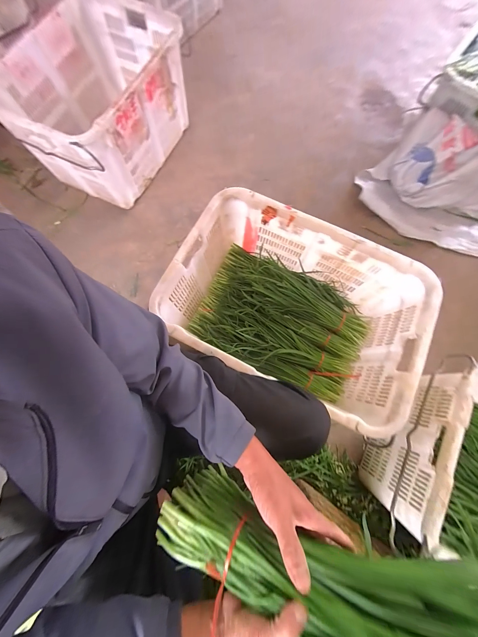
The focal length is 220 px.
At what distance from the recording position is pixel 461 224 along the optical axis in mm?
1067

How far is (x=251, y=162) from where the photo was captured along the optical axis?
1.18 m

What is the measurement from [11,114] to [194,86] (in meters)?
0.89

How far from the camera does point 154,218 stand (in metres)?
1.01

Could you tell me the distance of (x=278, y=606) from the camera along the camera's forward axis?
26.8 cm

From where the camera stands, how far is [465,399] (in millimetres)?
520

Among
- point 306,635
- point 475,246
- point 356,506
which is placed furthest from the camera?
point 475,246

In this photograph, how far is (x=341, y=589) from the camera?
0.25 m

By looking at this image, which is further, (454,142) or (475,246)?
(475,246)

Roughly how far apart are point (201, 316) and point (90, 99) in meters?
1.03

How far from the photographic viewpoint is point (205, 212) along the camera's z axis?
634mm

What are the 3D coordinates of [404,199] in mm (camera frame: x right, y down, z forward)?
(777, -558, 1051)

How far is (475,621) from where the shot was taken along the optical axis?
8.62 inches

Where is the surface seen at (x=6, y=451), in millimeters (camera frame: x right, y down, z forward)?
(-145, 83, 140)

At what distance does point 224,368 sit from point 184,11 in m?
1.87

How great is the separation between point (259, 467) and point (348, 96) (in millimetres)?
1885

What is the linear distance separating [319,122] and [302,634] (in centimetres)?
183.6

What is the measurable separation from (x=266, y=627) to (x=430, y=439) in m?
0.56

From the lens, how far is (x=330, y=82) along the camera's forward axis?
1336 mm

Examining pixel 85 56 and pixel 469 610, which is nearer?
pixel 469 610

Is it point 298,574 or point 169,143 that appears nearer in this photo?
point 298,574

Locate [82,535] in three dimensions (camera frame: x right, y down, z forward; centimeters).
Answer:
(-15.4, 21.5, 22.2)

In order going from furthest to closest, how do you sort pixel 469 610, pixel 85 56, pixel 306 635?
pixel 85 56 → pixel 306 635 → pixel 469 610
